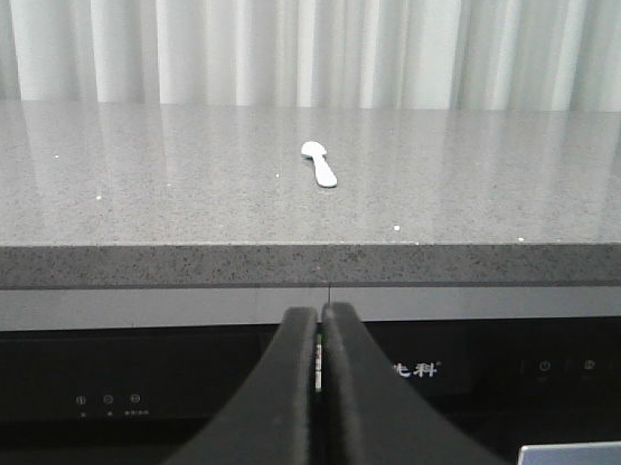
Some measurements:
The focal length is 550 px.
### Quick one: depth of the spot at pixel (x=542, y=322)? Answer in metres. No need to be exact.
I'd estimate 0.54 m.

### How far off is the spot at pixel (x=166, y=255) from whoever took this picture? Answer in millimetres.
That's 473 mm.

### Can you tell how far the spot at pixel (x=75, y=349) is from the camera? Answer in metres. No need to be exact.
Depth: 0.51 m.

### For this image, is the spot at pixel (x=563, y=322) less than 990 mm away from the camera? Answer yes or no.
yes

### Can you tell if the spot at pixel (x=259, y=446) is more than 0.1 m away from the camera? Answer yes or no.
no

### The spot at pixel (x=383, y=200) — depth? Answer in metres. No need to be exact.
The spot at pixel (x=383, y=200) sits about 0.58 m away.

